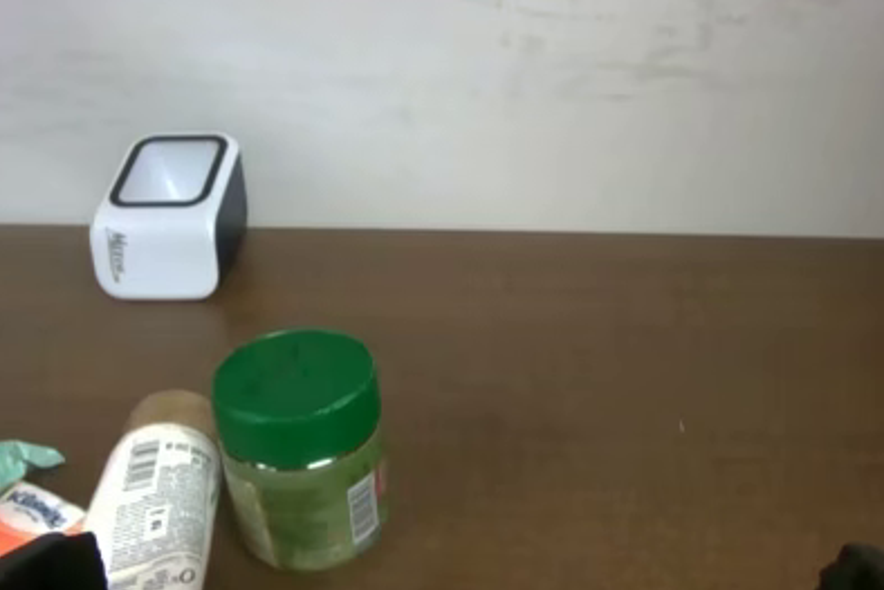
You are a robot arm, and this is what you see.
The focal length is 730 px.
If the jar were slid to the barcode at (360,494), which way would it move in the image, down or up?
Answer:
down
In the frame, are the jaws right or left of the barcode?
Answer:
right
To head to the jar, should the tube move down or up in the image?
Answer:
up
Gripper needs clearance from the jar. Right or left?
Answer:
right
Tell me: right or left, which direction moves the gripper toward the tube?
Answer:
left
